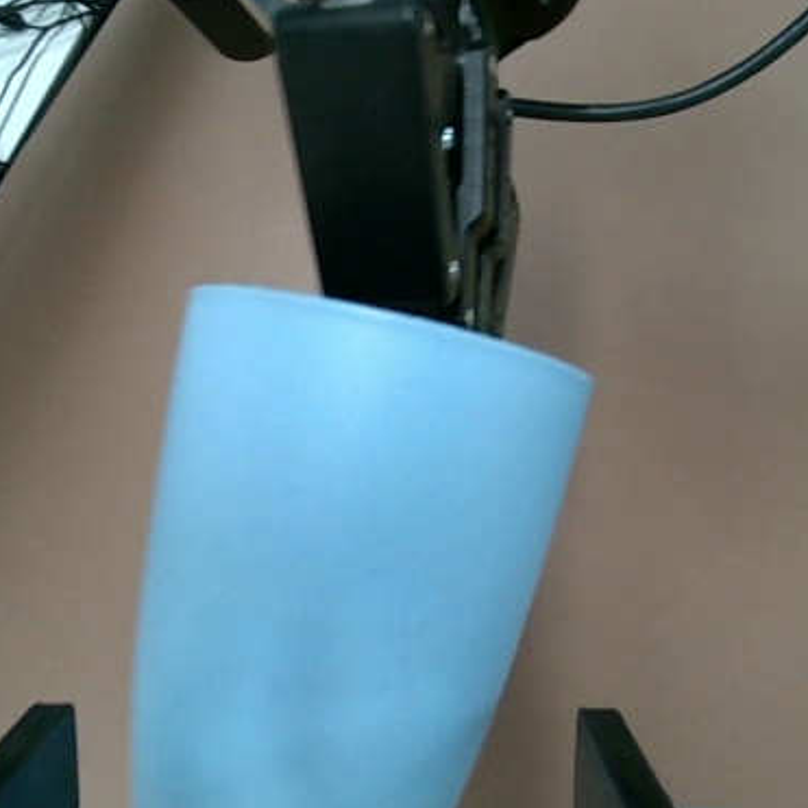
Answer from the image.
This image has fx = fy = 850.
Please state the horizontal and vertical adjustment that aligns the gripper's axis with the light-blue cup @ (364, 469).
right: 0.6 cm and up: 4.7 cm

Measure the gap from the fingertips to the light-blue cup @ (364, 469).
5.0 cm

